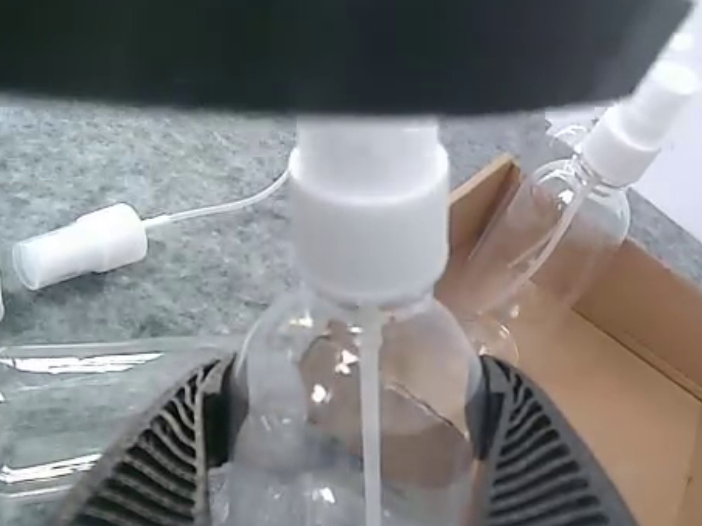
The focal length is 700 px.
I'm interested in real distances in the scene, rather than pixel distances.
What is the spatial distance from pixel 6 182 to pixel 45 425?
4.46 inches

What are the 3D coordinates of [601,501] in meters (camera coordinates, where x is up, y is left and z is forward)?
(-0.031, -0.032, 0.091)

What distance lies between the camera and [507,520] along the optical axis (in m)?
0.089

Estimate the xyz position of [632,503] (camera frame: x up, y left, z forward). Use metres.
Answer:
(-0.096, -0.113, 0.280)

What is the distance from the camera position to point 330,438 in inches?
4.41

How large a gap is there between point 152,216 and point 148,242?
0.052 feet

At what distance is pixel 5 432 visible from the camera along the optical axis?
0.696 feet

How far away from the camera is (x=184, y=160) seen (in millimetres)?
329

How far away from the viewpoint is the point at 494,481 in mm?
96

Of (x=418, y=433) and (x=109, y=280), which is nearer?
(x=418, y=433)

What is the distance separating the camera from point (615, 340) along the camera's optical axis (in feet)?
1.125

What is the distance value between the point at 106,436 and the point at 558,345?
20.3cm

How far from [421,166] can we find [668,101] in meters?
0.150

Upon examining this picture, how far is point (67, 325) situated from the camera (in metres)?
0.248

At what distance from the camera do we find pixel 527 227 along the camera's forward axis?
0.260m

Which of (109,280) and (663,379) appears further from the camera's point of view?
(663,379)

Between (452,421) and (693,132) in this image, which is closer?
(452,421)
